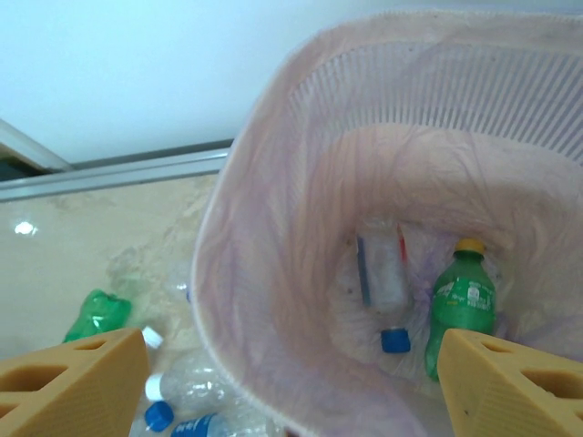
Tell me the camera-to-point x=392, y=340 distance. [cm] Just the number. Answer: 38.9
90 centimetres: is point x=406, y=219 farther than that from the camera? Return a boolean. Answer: False
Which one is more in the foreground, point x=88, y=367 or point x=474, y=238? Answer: point x=88, y=367
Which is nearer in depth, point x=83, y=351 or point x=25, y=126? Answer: point x=83, y=351
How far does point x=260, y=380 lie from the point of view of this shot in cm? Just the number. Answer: 18.1
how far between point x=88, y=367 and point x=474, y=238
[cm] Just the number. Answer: 43.2
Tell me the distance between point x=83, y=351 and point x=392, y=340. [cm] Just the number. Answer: 36.5
